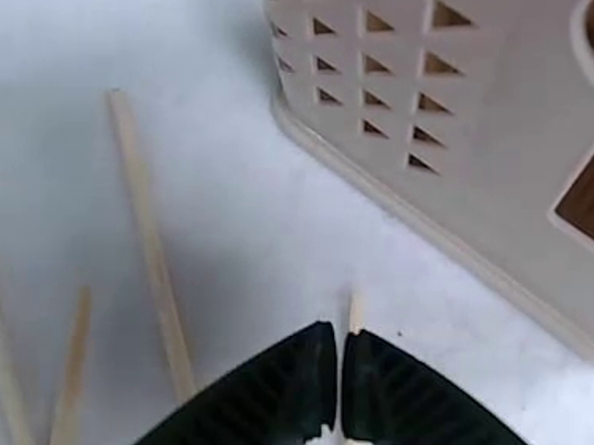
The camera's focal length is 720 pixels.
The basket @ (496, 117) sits 141mm from the camera.
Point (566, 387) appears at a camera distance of 198mm.
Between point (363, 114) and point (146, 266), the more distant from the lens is point (146, 266).
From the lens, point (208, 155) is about 232mm away.
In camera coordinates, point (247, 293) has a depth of 215mm.
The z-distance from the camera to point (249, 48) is 246mm.
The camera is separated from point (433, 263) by 214mm.
